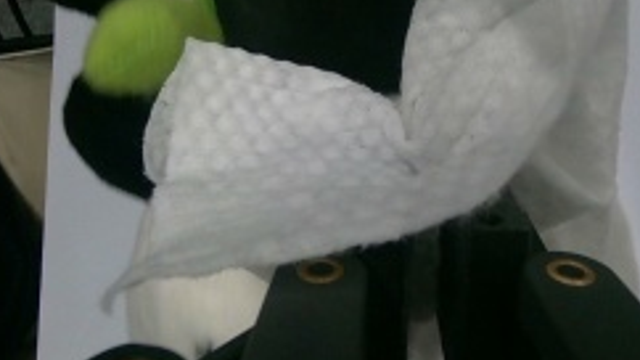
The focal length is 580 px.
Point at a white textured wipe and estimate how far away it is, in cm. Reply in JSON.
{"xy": [305, 168], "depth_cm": 8.8}
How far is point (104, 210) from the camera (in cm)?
23.2
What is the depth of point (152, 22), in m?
0.15
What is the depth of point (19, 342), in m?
0.32
